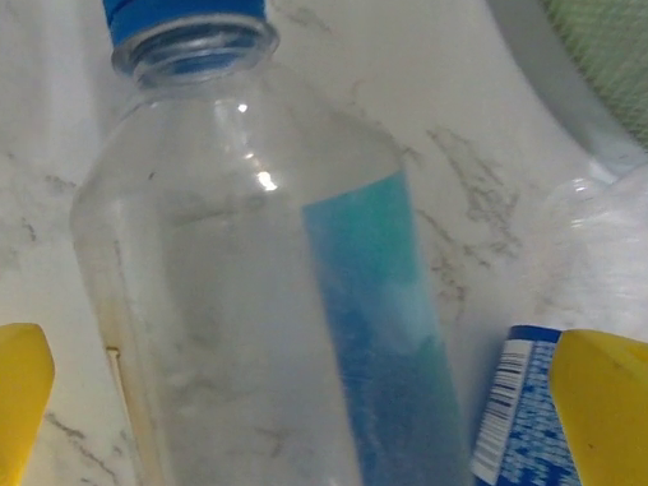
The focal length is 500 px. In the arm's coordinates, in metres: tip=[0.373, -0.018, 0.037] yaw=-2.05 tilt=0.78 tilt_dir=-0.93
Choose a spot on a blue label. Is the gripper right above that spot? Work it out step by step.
Blue label: pixel (369, 267)
Going straight down, the gripper lands at: (258, 339)
Error right in the image ≈ 0.029 m
Error up in the image ≈ 0.017 m
Image right, in the arm's axes = (cos(yaw), sin(yaw)) = (cos(-2.05), sin(-2.05)) = (-0.461, -0.887)
Image up, in the arm's axes = (-sin(yaw), cos(yaw)) = (0.887, -0.461)
Move = error right × image right + error up × image up = 0.029 × (-0.461, -0.887) + 0.017 × (0.887, -0.461) = (0.002, -0.034) m
Target = tip + move = (0.373, -0.018) + (0.002, -0.034) = (0.375, -0.052) m
Length of the move = √(0.002² + (-0.034)²) = 0.034 m
Lined up (within 0.02 m)? 0.034 ≥ 0.02, so no
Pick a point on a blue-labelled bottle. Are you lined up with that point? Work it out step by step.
Blue-labelled bottle: pixel (255, 273)
Going straight down, the gripper lands at: (258, 339)
Error right in the image ≈ -0.001 m
Error up in the image ≈ 0.015 m
Image right, in the arm's axes = (cos(yaw), sin(yaw)) = (cos(-2.05), sin(-2.05)) = (-0.461, -0.887)
Image up, in the arm's axes = (-sin(yaw), cos(yaw)) = (0.887, -0.461)
Move = error right × image right + error up × image up = -0.001 × (-0.461, -0.887) + 0.015 × (0.887, -0.461) = (0.014, -0.006) m
Target = tip + move = (0.373, -0.018) + (0.014, -0.006) = (0.387, -0.024) m
Length of the move = √(0.014² + (-0.006)²) = 0.015 m
Lined up (within 0.02 m)? 0.015 < 0.02, so yes
